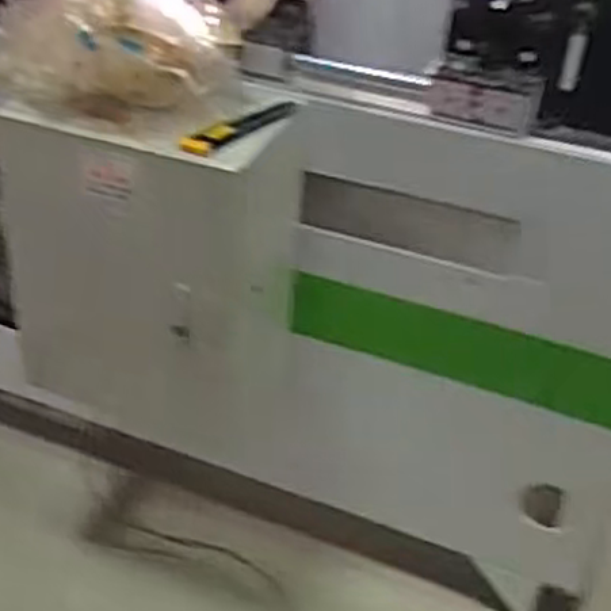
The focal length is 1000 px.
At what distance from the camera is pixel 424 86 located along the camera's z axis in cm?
113.2

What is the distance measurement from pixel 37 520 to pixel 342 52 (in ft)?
2.699

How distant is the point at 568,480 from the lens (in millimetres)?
1316

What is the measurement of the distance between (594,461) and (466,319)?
0.242 meters

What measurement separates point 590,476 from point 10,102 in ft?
2.776

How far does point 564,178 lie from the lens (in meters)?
1.129

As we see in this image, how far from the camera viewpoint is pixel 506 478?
1.347 m

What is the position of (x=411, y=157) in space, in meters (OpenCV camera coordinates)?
(0.120, -0.170, 1.172)

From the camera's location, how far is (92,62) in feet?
3.432

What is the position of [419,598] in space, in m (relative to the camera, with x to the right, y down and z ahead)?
(0.168, 0.437, 1.498)

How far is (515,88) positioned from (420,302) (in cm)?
30.0

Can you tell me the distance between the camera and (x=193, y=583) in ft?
4.779

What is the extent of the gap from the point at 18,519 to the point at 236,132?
73.8 cm

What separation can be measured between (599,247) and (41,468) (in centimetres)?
105.4

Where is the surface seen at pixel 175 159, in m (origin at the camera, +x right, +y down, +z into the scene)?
(-0.136, -0.152, 1.036)

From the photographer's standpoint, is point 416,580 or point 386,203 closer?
point 386,203

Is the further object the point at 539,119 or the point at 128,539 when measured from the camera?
the point at 128,539

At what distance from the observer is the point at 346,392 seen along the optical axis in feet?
4.503

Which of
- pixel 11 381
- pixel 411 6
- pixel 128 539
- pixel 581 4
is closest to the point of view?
pixel 581 4

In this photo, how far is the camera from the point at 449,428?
134.4 centimetres

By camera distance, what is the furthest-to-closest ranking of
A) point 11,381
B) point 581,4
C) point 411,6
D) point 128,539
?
point 11,381 > point 128,539 > point 411,6 > point 581,4

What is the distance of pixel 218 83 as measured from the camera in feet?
3.570

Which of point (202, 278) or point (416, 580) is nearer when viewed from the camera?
point (202, 278)
